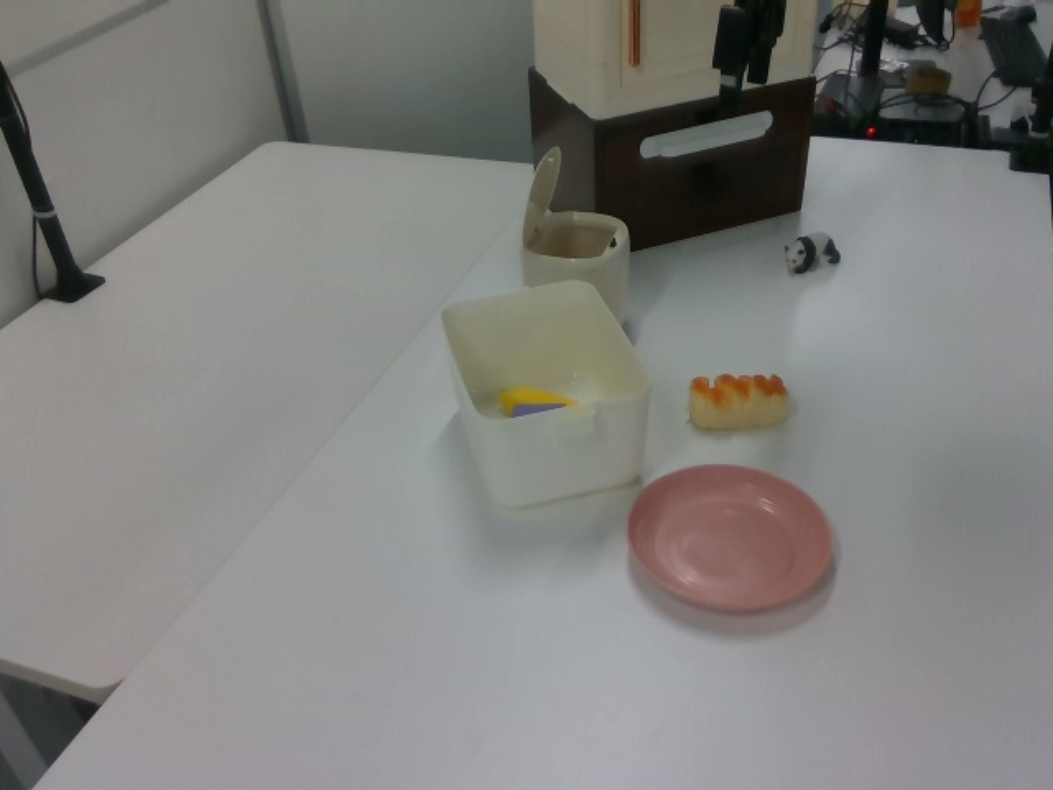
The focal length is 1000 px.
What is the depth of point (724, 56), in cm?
102.1
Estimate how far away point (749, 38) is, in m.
1.023
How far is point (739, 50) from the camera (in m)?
0.992
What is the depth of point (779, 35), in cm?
109.5
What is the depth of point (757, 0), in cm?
100.1
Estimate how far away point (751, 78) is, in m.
1.114
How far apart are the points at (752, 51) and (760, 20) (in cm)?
3.1
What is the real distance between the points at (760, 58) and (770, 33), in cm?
3.7
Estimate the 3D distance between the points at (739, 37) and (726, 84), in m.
0.058
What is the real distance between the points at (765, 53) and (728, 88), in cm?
10.0
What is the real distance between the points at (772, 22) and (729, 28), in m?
0.087
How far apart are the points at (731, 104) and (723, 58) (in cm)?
4.7
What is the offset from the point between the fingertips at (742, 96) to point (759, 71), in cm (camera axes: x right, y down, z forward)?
2.3, -3.4, 2.2
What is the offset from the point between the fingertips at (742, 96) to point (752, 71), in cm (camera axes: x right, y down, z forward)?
1.6, -3.5, 2.6
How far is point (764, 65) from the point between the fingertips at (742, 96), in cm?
5.0
